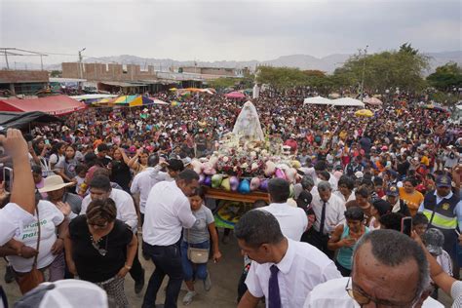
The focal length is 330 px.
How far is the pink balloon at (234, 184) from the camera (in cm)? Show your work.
Edge pixels: (234, 176), (234, 191)
Actual size ≈ 20.9 cm
Apparent size = 191 - 176 = 15 px
Depth = focal length * actual size / apparent size = 330 * 20.9 / 15 = 459.8 cm
